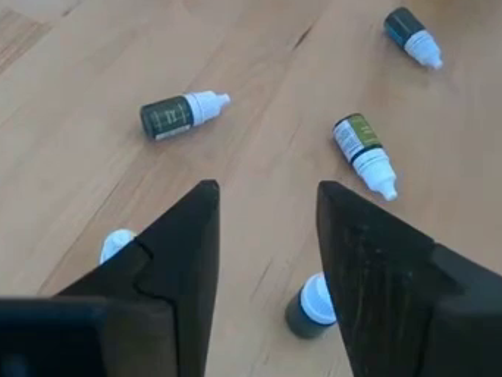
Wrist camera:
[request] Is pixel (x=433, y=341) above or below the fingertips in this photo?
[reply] In the photo, pixel (x=433, y=341) is below the fingertips.
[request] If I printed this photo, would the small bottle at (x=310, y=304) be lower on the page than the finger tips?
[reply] Yes.
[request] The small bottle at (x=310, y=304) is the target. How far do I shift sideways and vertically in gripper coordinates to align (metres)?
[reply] It's 0.023 metres to the right and 0.069 metres down in the gripper's frame.
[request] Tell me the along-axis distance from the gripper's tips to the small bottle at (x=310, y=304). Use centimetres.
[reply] Roughly 5.2 centimetres.
